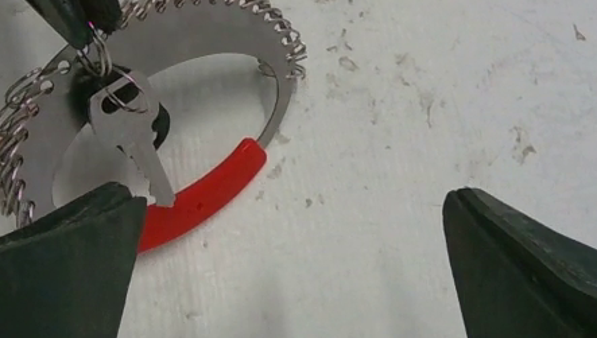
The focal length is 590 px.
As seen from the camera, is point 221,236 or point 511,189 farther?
point 511,189

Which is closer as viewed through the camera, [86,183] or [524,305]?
[524,305]

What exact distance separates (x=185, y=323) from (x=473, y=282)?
0.143 meters

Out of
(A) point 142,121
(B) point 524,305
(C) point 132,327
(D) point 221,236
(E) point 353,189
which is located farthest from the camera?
(E) point 353,189

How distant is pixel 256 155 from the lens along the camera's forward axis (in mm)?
260

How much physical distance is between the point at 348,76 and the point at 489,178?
3.55 inches

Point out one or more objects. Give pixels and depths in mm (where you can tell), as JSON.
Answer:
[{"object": "keyring", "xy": [201, 30]}, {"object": "bench", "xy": [545, 8], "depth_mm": 350}]

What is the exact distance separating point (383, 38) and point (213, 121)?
0.105 metres

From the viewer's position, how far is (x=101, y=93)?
0.181 m

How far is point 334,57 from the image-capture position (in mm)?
294

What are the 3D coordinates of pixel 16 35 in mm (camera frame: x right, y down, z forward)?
(-121, -57, 247)

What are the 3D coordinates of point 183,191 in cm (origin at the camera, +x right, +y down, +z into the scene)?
(-4.8, 0.9, 24.7)

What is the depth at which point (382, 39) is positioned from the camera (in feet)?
1.003

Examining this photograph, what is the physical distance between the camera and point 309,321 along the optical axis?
9.95 inches

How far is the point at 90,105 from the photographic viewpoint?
0.182m

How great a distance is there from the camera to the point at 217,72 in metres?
0.271

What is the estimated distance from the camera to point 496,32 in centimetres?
33.2

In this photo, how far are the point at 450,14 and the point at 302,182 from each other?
0.138m
